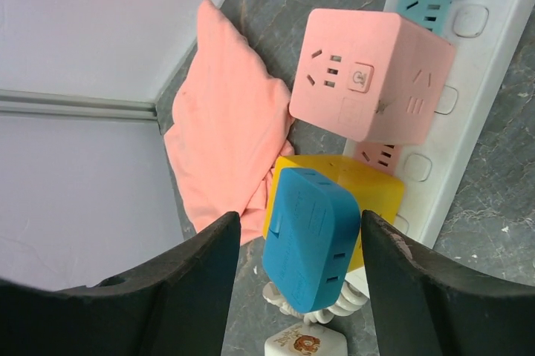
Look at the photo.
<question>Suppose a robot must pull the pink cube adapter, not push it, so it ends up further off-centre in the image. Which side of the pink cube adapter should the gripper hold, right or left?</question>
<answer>right</answer>
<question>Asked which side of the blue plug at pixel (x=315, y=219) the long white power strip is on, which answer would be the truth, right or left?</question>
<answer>right</answer>
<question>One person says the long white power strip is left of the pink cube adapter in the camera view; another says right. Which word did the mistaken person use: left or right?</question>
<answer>left</answer>
